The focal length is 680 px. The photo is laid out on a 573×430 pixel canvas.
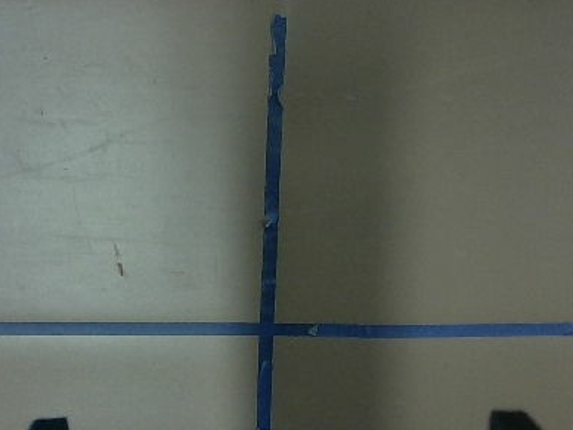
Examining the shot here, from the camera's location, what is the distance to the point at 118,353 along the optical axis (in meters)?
0.483

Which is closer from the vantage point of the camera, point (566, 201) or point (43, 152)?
point (43, 152)

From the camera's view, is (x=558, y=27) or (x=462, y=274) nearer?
(x=558, y=27)

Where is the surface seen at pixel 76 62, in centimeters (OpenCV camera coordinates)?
(-13.4, -9.7, 42.2)

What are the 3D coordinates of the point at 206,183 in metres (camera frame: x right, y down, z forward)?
(-0.054, -0.021, 0.455)

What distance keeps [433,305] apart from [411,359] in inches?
1.74

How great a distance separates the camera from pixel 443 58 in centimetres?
44.9

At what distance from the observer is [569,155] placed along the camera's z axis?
478 millimetres

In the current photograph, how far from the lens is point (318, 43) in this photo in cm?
43.7

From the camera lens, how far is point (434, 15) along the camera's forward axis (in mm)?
440

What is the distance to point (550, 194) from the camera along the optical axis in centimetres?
48.4

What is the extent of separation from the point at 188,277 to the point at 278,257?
0.209 feet

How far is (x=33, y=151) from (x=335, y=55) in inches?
8.13

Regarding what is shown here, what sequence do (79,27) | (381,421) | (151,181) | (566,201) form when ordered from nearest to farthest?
(79,27) < (151,181) < (566,201) < (381,421)

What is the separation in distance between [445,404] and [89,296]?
0.887 feet

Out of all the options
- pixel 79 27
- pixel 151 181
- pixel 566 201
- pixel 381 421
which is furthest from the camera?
pixel 381 421

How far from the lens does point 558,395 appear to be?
1.742 feet

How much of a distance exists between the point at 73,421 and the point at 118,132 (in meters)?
0.217

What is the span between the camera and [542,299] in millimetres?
507

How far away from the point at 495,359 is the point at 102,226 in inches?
11.68

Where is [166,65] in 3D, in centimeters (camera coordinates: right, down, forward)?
(-7.7, -9.5, 42.9)

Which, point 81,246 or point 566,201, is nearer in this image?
point 81,246

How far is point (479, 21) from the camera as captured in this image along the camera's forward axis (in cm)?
44.4
